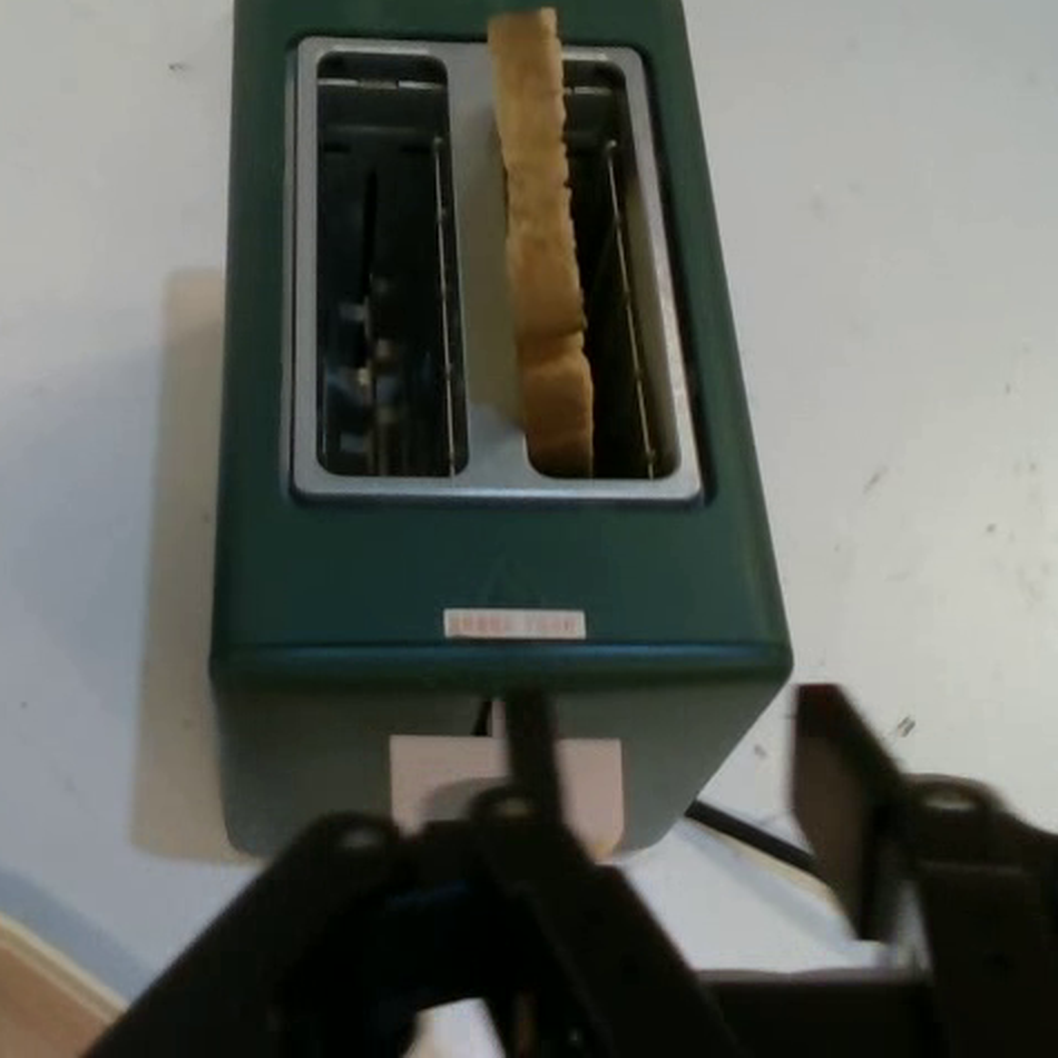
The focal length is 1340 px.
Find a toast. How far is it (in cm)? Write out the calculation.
Pixel: (540, 257)
Opposite edges: (506, 248), (573, 242)
Span in pixels = √((573 − 506)² + (248 − 242)²) = 67 px
Actual span ≈ 1.4 cm
Depth = focal length × actual span / span in pixels = 1340 × 1.4 / 67 = 28.0 cm
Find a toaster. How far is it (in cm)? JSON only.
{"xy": [479, 589], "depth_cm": 28.9}
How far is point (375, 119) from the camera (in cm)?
38.0
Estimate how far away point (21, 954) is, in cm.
39.4
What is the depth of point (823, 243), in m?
0.554
